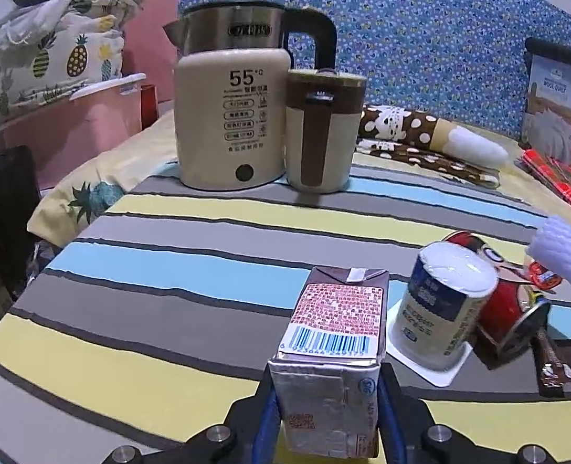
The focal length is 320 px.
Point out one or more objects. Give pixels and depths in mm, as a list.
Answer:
- striped worktop (135, 340): 178 mm
- yogurt cup (445, 309): 143 mm
- milk carton (335, 340): 98 mm
- kettle (235, 125): 329 mm

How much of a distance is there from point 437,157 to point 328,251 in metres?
0.584

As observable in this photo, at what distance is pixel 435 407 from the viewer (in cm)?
14.1

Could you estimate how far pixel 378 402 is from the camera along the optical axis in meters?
0.087

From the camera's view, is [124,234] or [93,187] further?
[93,187]

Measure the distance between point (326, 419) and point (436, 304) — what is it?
85 mm

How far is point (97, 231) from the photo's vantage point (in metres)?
0.292

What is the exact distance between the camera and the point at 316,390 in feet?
0.298

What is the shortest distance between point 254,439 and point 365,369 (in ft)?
0.124

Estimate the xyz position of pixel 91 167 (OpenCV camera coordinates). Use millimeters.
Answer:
(-438, -162, 626)

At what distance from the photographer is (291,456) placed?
12.2 cm

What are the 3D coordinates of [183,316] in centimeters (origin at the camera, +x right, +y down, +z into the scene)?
(-6.7, 5.2, 19.8)

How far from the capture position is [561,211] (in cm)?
59.8

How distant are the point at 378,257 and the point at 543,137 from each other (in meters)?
1.354

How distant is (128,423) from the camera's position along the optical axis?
13.1 cm

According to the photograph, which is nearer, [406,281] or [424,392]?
[424,392]

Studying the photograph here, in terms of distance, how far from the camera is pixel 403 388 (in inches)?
6.01

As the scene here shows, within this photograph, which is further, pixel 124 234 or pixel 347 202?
pixel 347 202
